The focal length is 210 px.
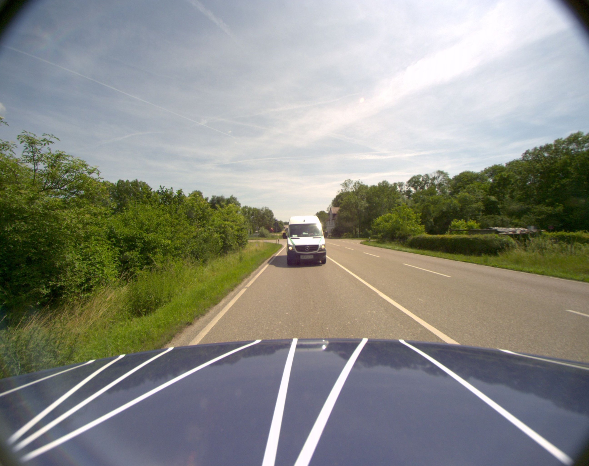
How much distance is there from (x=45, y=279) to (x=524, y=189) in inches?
2573

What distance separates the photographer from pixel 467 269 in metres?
9.40

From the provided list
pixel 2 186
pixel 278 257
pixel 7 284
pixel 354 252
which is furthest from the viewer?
pixel 354 252

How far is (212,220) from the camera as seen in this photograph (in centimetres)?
1623

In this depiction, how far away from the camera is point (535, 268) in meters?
9.38

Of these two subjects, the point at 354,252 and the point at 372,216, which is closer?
the point at 354,252

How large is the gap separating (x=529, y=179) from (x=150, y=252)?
6614 centimetres

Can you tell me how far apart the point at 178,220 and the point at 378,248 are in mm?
18554

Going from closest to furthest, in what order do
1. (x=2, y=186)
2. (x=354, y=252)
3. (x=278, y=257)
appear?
(x=2, y=186)
(x=278, y=257)
(x=354, y=252)

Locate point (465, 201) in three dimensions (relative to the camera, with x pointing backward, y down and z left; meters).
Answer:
(-48.03, -7.73, -39.46)

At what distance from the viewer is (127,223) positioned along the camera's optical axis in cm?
760

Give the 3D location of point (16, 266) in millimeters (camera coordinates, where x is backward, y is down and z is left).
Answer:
(-3921, 582, 5294)

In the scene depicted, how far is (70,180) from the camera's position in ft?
13.8

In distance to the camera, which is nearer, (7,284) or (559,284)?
(7,284)

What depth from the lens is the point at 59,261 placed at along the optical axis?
4527mm

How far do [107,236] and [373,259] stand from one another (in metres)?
12.1

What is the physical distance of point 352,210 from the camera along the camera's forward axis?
213 feet

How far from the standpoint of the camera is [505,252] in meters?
12.1

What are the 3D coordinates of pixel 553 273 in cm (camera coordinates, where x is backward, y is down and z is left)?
(-809, 149, -1008)

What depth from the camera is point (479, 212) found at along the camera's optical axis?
155 ft

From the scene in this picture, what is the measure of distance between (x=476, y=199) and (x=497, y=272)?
60.0m

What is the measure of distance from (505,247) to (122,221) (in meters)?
19.2

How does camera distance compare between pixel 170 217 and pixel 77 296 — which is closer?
pixel 77 296
